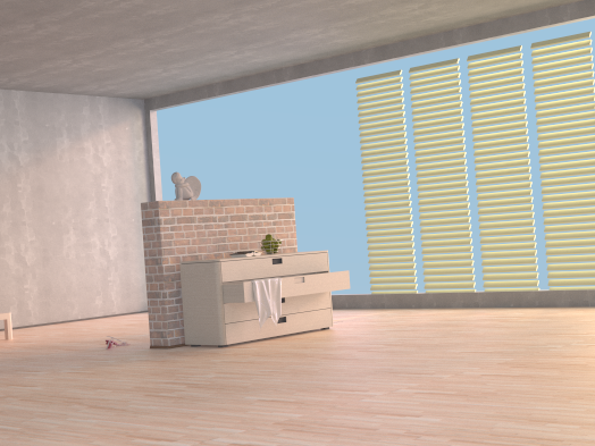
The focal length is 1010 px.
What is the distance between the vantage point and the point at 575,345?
18.5ft

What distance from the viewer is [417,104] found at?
9207 millimetres

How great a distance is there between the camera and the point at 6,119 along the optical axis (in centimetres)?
1051

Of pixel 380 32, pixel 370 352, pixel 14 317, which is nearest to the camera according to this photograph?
pixel 370 352

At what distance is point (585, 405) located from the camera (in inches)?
150

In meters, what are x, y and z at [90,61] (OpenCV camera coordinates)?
(-1.89, -1.48, 9.31)

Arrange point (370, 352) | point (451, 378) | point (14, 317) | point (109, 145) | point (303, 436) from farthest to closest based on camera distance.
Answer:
point (109, 145) > point (14, 317) > point (370, 352) > point (451, 378) > point (303, 436)

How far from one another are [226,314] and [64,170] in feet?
15.2

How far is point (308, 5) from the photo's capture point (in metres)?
7.60

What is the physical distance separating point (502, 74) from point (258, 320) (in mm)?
3154

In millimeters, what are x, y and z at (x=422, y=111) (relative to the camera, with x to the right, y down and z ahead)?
(1147, -1016, 9162)

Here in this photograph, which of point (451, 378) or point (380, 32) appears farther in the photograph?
point (380, 32)

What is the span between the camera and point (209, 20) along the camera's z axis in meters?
7.93

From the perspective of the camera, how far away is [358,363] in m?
5.57

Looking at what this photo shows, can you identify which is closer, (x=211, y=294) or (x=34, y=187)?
(x=211, y=294)

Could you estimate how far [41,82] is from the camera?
33.6 feet

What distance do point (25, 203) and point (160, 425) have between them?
6979mm

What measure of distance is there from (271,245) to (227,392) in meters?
2.84

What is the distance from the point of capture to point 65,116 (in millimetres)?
11041

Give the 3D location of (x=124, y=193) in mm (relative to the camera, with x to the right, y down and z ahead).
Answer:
(-1966, -335, 11548)

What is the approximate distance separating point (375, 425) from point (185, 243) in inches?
152

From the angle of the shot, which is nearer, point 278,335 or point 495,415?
point 495,415

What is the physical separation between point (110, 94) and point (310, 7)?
4.25 m
